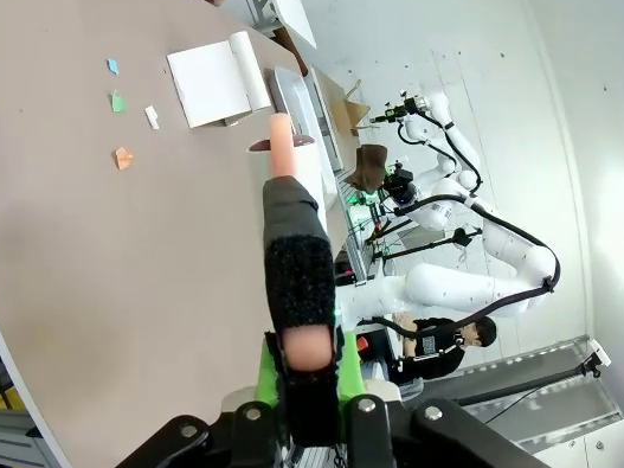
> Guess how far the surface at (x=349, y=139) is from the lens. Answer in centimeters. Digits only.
296.2
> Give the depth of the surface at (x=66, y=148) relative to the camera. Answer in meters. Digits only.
0.303
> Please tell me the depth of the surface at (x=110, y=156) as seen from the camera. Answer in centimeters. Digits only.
35.6
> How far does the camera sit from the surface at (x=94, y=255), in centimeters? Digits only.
31.0
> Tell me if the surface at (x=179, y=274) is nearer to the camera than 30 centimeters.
no
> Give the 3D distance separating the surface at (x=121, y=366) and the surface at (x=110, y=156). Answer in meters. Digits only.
0.186
